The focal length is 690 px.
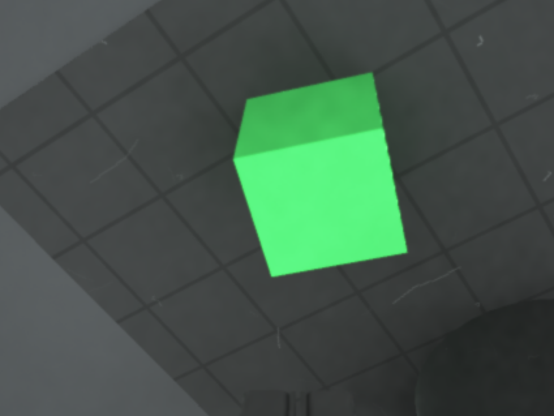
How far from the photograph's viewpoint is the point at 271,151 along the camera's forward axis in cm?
13.9

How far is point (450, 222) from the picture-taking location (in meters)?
0.181

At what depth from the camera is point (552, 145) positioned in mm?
168

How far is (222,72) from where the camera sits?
16.2 cm

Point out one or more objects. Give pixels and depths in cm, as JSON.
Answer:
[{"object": "cube", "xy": [320, 176], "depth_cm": 14.1}]

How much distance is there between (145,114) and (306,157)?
0.050 meters

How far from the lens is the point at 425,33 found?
0.155 meters

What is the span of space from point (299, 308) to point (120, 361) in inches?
2.32

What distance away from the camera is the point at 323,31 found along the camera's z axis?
15.6cm

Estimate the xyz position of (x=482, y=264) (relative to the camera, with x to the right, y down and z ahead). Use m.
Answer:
(0.056, 0.015, 0.188)

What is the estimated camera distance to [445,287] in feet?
0.632

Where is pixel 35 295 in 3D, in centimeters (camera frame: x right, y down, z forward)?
(-6.9, 2.5, 20.2)

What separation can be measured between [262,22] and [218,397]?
12.1 centimetres

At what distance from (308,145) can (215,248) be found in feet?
0.202

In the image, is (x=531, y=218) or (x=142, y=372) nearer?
(x=531, y=218)

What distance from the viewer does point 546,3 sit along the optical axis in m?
0.150
